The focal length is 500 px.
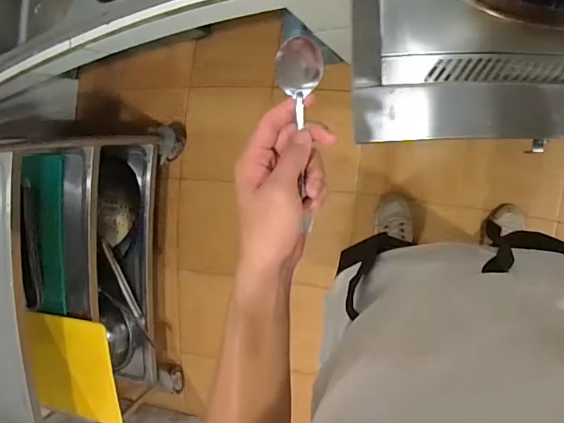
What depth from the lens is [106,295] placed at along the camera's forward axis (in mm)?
1541

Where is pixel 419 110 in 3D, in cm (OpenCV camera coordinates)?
(17.6, -13.8, 63.8)

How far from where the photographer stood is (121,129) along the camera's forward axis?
5.814ft

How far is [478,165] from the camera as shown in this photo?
51.84 inches

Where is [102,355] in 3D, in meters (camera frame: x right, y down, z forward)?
(-0.496, 0.343, 1.222)

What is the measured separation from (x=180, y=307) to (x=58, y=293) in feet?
1.897

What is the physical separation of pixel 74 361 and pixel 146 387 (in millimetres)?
332

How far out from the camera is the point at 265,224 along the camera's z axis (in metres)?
0.384

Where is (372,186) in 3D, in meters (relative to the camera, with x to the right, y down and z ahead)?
(0.266, -0.074, 1.457)

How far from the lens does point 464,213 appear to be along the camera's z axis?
1.364 meters

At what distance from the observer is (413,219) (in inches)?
55.05

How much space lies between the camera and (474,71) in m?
0.640

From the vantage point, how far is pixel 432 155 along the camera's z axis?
1335 millimetres

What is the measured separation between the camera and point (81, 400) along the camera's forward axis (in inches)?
48.23
